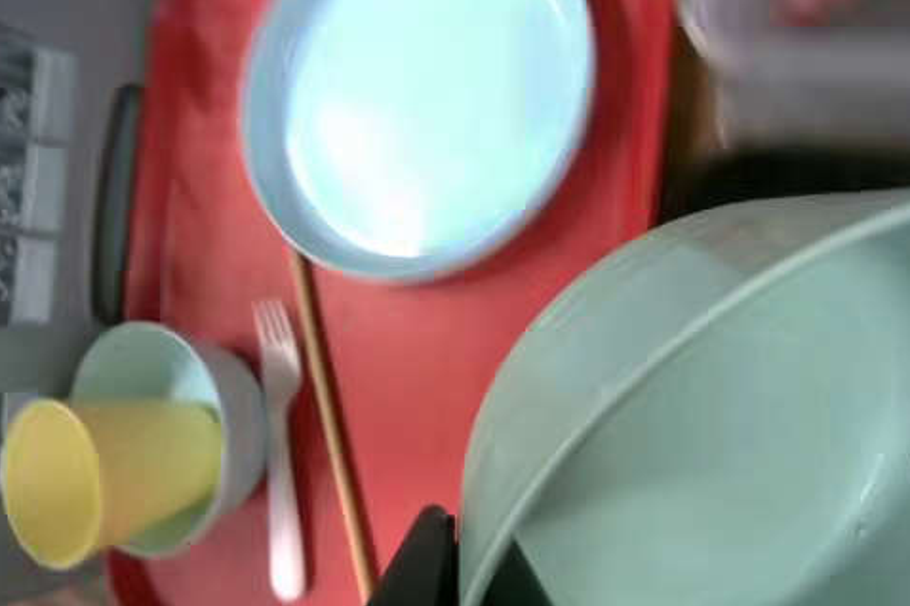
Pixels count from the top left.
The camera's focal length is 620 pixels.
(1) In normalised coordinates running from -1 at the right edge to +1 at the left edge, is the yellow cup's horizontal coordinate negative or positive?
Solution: positive
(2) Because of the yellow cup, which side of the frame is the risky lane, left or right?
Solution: left
